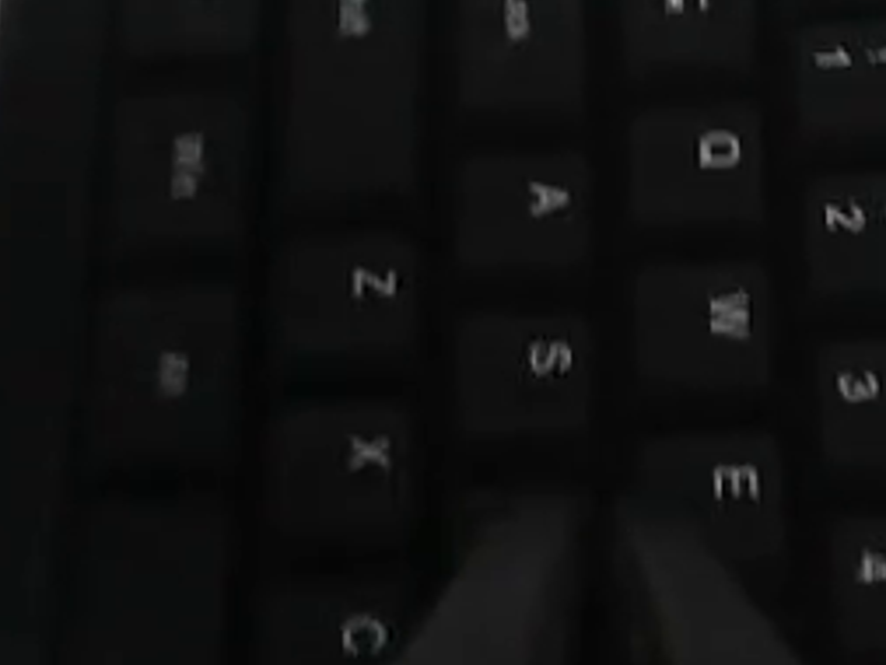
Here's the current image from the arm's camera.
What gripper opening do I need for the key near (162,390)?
Somewhere near 1.5cm.

